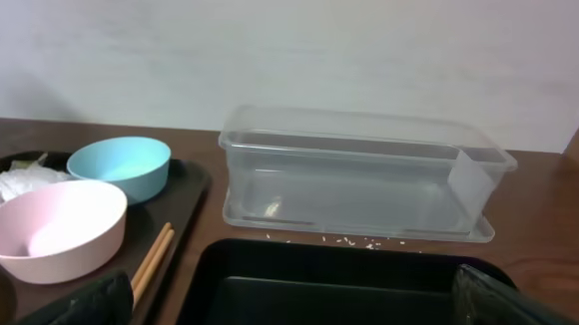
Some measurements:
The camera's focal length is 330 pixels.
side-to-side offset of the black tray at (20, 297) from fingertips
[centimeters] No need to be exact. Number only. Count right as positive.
-23
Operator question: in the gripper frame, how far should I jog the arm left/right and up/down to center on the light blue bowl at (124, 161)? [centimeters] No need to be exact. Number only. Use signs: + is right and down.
(-23, 9)
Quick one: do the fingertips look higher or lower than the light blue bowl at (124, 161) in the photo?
lower
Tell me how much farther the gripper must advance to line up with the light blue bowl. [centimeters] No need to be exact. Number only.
35
